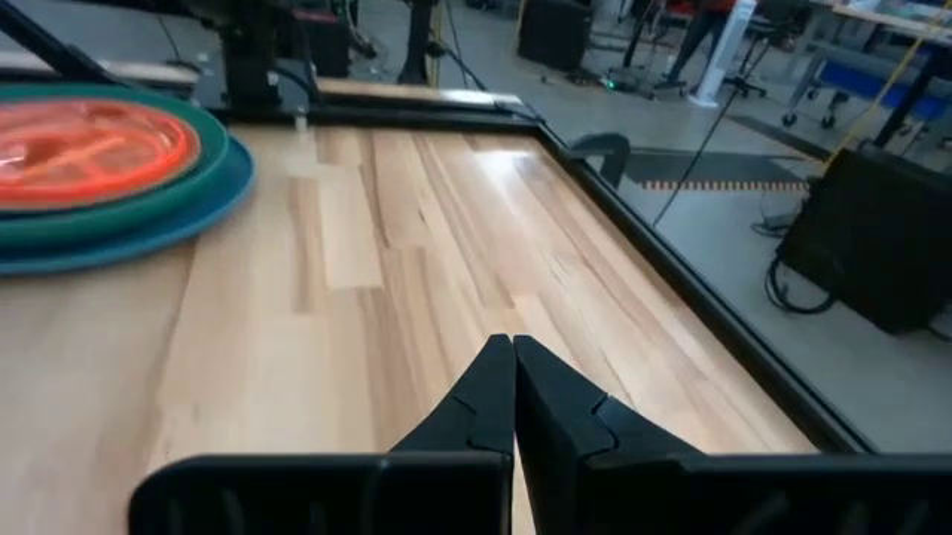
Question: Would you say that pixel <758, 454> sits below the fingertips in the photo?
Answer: Yes.

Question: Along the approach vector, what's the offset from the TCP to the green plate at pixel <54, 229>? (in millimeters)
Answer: Around 190 mm forward.

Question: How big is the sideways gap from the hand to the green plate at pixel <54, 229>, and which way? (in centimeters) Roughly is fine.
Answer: Estimate: 27 cm left.

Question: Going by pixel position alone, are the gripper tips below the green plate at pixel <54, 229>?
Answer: Yes.

